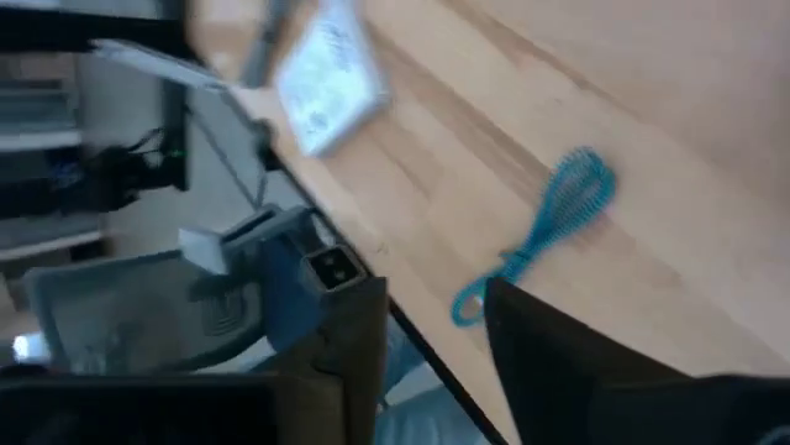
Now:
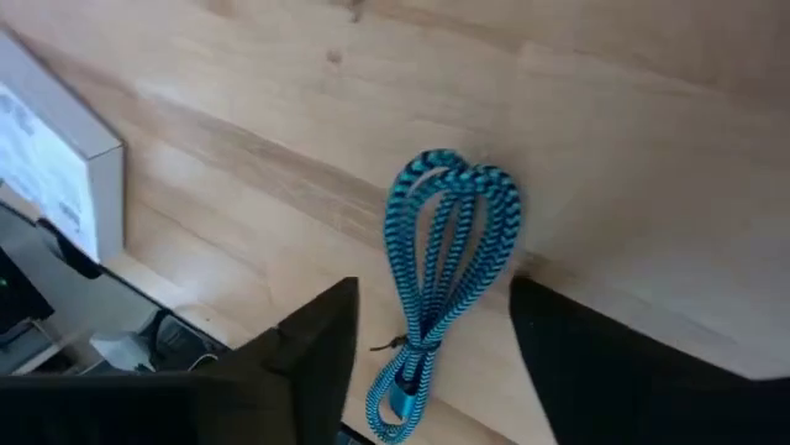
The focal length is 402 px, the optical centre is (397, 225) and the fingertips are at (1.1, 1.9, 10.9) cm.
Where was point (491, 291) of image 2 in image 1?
[576, 233]
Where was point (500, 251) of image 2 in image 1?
[591, 210]
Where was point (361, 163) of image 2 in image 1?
[540, 149]
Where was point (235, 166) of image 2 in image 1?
[460, 129]
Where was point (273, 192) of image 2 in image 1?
[475, 151]
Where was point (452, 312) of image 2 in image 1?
[547, 241]
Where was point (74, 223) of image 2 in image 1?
[314, 126]
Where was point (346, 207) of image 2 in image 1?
[518, 170]
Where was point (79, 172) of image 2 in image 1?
[357, 99]
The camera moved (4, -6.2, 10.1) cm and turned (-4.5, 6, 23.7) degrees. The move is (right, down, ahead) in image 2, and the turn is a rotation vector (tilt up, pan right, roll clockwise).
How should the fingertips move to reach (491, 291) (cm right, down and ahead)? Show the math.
Match in image 1: (576, 233)
Lens distortion: small
With the camera's turn undone = (576, 233) rotated by (4.5, -6, -23.7) degrees = (512, 140)
Parallax in y = 140 - 291 = -151 px
Pixels from centre = 140 - 225 = -85 px
Depth = (focal length * move down - pixels from centre * move ahead) / parallax = (402 * (-6.2) - (-85) * 10.1) / (-151) = (-2492.4 - (-858.5)) / (-151) = -1633.9 / (-151) = 10.8 cm
Right of the camera = (x - centre x) * depth / focal length = (491 - 397) * 10.8 / 402 = 2.5 cm
Down from the camera = (y - centre y) * depth / focal length = (291 - 225) * 10.8 / 402 = 1.8 cm
Offset = (right, down, depth) - fingertips = (2.5, 1.8, 10.8) - (1.1, 1.9, 10.9) = (1.4, -0.1, -0.1) cm
Between the fingers? yes
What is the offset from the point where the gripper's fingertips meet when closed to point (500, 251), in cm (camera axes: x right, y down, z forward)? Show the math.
Match in image 1: (591, 210)
Lens distortion: small
With the camera's turn undone = (591, 210) rotated by (4.5, -6, -23.7) degrees = (517, 114)
Parallax in y = 114 - 251 = -137 px
Pixels from centre = 114 - 225 = -111 px
Depth = (focal length * move down - pixels from centre * move ahead) / parallax = (402 * (-6.2) - (-111) * 10.1) / (-137) = (-2492.4 - (-1121.1)) / (-137) = -1371.3 / (-137) = 10.0 cm
Right of the camera = (x - centre x) * depth / focal length = (500 - 397) * 10.0 / 402 = 2.6 cm
Down from the camera = (y - centre y) * depth / focal length = (251 - 225) * 10.0 / 402 = 0.6 cm
Offset = (right, down, depth) - fingertips = (2.6, 0.6, 10.0) - (1.1, 1.9, 10.9) = (1.5, -1.3, -0.9) cm
Between the fingers? maybe
